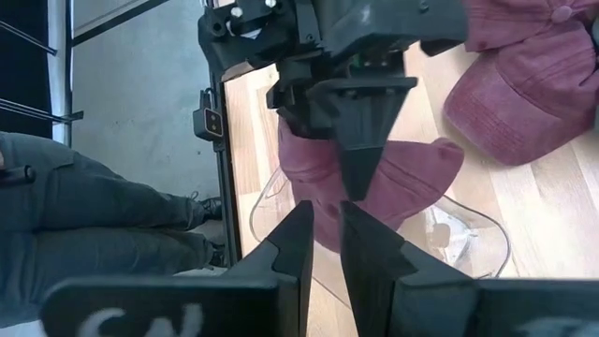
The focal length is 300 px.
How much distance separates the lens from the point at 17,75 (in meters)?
2.184

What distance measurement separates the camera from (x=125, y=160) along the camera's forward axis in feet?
6.311

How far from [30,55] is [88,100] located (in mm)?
685

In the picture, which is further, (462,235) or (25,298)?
(25,298)

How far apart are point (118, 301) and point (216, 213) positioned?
157.0cm

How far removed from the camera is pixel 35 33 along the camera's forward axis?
2.422 m

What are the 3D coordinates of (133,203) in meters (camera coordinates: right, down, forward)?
(-0.519, 0.111, 0.953)

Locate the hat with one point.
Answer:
[412, 178]

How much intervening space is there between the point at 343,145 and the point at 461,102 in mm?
289

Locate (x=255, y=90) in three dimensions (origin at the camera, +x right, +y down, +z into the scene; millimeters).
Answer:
(-78, -140, 547)

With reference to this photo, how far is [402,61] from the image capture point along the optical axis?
0.532ft

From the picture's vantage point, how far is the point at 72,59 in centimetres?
238.8

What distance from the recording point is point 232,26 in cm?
16.3

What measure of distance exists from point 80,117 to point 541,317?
2.699 m

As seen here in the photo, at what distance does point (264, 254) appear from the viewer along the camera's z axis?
0.218ft

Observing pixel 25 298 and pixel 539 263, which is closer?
pixel 539 263

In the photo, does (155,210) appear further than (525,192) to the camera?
Yes

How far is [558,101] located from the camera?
0.333 meters
